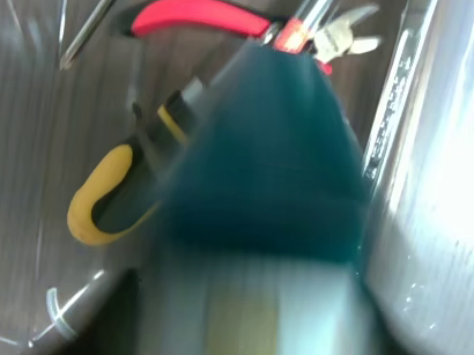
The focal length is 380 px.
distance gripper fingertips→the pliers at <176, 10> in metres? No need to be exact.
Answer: 0.11
